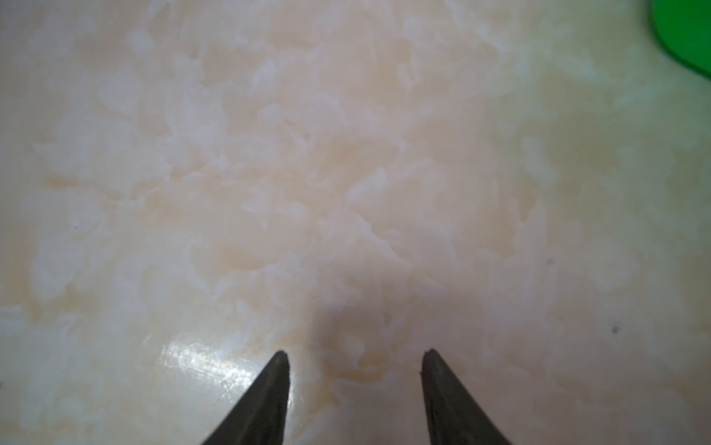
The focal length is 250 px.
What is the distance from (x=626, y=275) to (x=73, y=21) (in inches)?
12.78

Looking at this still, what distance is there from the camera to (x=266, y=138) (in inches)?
5.22

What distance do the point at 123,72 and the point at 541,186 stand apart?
0.767ft

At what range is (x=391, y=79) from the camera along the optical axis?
13.6 centimetres

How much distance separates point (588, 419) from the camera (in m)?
0.109

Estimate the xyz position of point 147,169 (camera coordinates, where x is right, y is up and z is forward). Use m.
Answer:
(-0.109, 0.027, 0.131)

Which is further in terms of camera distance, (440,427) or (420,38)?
(420,38)

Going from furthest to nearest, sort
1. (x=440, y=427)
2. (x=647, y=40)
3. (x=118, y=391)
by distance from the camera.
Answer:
(x=647, y=40)
(x=118, y=391)
(x=440, y=427)

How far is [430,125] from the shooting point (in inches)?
5.18

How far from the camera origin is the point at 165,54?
14.2 cm

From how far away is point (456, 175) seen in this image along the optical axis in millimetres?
127

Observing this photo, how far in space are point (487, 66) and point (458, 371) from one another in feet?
0.482

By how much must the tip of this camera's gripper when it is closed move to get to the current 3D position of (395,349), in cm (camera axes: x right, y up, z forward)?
(2.1, -0.4, 2.1)

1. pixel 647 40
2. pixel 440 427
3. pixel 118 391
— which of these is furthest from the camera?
pixel 647 40

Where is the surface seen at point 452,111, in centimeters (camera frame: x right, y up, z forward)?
(5.3, 5.6, 13.2)

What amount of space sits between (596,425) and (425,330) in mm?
82

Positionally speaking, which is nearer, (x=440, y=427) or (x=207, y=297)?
(x=440, y=427)

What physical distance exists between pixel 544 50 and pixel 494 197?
8.4cm

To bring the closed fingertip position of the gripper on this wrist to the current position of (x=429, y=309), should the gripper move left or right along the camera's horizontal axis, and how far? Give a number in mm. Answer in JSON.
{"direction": "right", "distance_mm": 37}

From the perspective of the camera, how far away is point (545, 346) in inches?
4.50

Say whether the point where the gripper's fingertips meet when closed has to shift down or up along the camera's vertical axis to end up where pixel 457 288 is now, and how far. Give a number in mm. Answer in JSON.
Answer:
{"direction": "up", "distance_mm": 21}

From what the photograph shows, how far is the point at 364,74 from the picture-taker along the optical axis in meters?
0.137

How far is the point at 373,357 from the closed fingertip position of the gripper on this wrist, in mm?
25

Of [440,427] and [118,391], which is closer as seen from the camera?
[440,427]

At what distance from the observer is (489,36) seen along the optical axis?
0.454ft

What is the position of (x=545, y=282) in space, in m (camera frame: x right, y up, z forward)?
(0.091, -0.026, 0.118)

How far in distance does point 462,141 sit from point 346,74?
0.071 m
